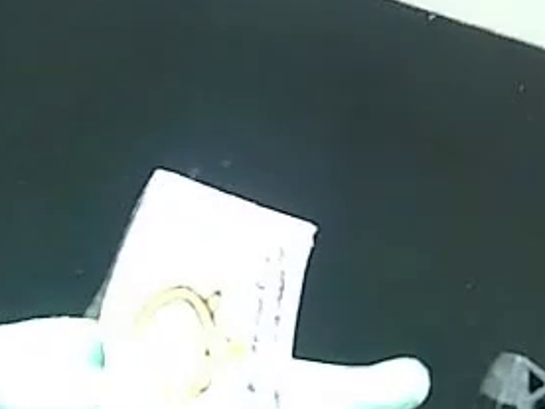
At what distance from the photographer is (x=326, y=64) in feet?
1.538

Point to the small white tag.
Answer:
(210, 328)

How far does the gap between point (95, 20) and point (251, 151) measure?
13.5cm

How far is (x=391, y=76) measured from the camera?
0.463 meters

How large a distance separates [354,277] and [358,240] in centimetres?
2.2

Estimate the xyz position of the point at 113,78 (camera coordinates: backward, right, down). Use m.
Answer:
(-0.450, -0.080, -0.063)

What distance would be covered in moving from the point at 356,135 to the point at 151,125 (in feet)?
0.320

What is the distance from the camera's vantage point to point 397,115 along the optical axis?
44.0 centimetres

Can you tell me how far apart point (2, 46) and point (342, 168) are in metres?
0.192

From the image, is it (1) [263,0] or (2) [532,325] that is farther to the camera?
(1) [263,0]

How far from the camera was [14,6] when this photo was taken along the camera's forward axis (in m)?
0.493

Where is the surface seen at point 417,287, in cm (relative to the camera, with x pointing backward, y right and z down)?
(-35.8, 5.8, 3.3)

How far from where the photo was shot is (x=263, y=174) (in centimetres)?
40.2

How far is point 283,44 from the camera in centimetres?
47.9

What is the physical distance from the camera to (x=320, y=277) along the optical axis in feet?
1.178

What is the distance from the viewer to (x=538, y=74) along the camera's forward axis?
46.9cm
